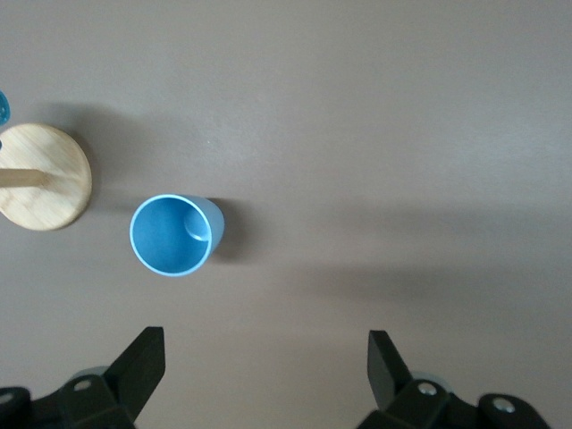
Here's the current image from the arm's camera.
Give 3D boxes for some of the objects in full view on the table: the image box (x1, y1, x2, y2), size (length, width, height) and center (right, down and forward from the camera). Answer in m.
- blue plastic cup: [130, 194, 224, 277], [0.081, 0.076, 0.101], [-0.104, 0.016, 0.378] m

